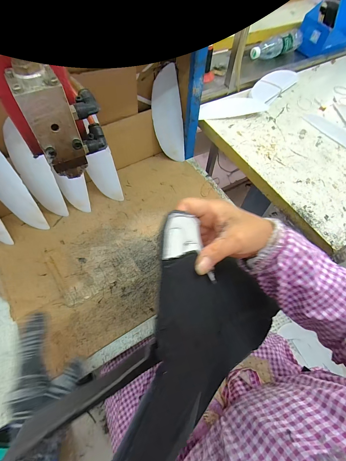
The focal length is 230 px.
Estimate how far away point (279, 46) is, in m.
0.83
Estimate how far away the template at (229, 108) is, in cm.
69.0
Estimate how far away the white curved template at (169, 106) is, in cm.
59.9
